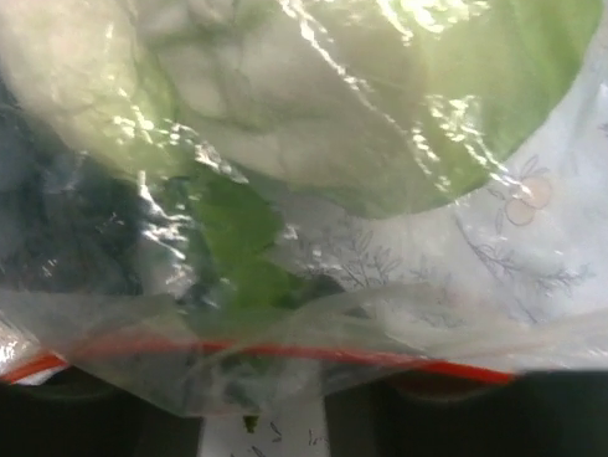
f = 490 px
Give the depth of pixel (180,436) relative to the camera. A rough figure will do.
9 cm.
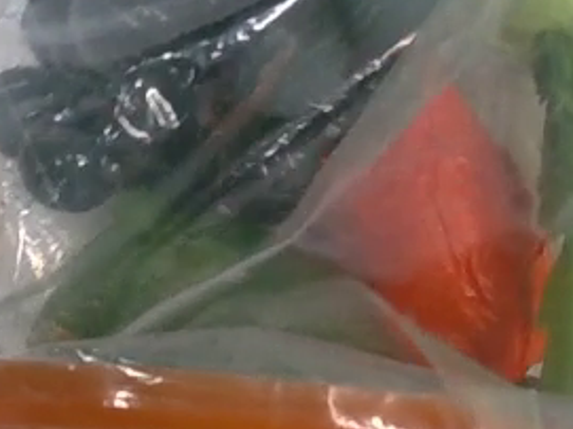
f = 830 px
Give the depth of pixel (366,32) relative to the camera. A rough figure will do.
17 cm.
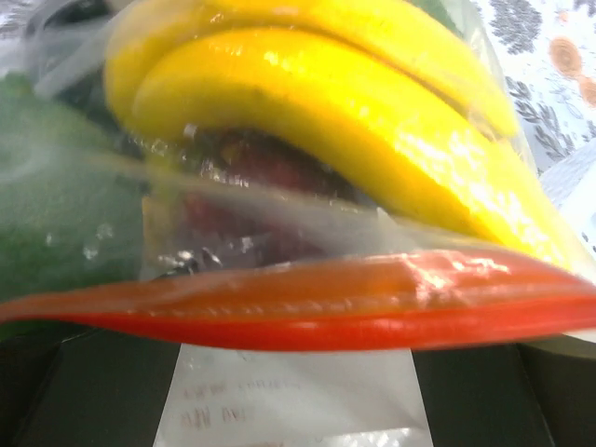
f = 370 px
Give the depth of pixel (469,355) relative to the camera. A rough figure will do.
9 cm.
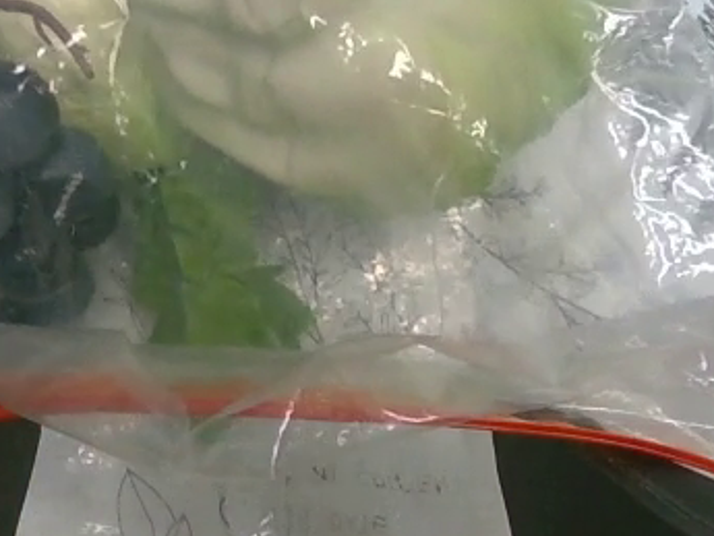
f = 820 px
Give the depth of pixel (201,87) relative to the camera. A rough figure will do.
16 cm.
